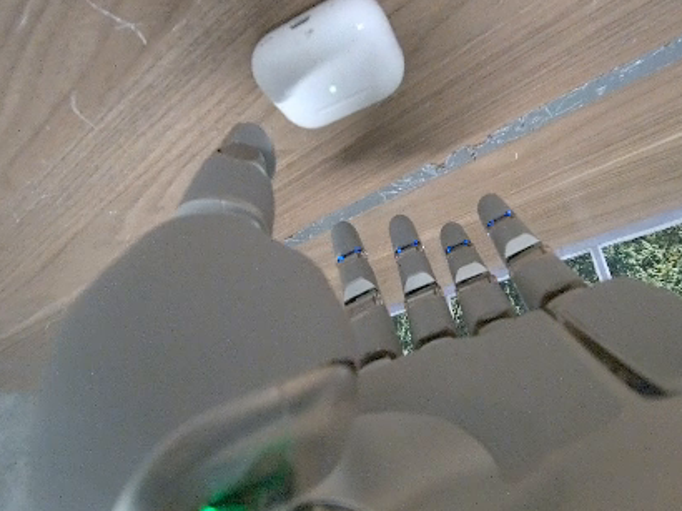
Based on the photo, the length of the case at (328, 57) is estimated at 6cm.
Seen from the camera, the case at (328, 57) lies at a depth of 14cm.
